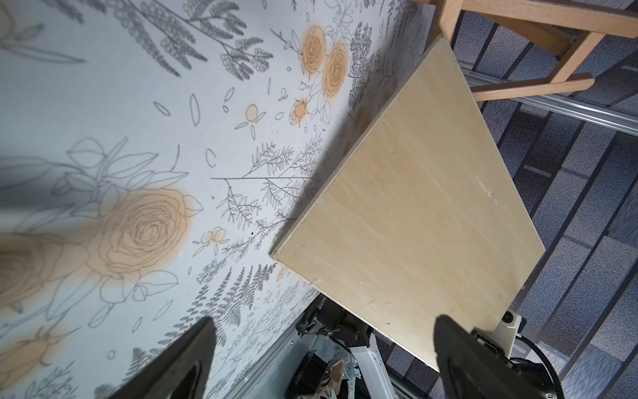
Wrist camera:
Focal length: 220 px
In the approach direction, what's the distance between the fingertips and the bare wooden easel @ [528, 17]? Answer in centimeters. ~25.9 centimeters
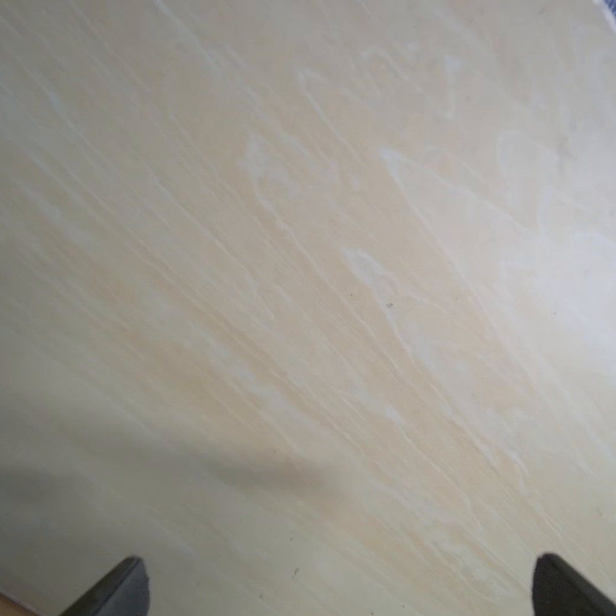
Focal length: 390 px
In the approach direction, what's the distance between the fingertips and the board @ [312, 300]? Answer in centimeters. ~7.2 centimeters
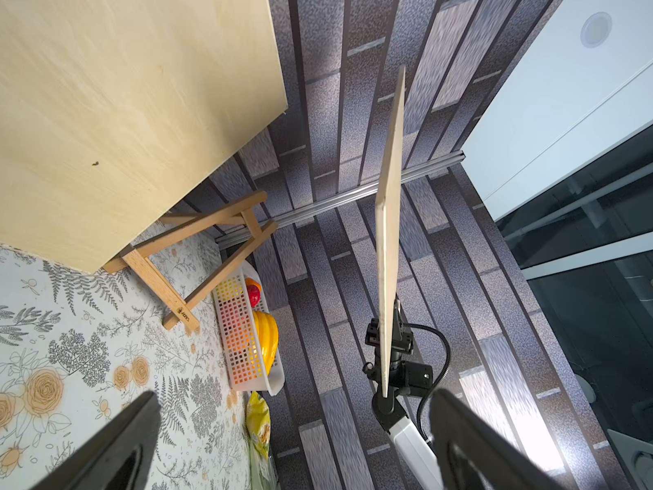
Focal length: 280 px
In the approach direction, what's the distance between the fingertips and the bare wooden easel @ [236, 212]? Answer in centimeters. ~39.2 centimeters
